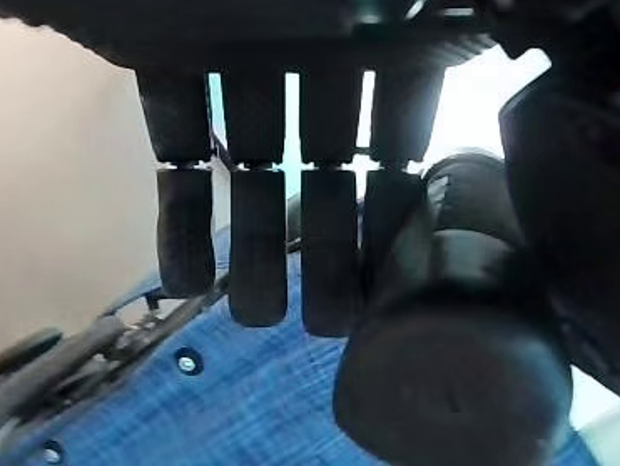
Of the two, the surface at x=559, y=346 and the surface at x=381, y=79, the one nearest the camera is the surface at x=559, y=346.
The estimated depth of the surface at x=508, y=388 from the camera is 60mm.
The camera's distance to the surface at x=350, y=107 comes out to 101mm.
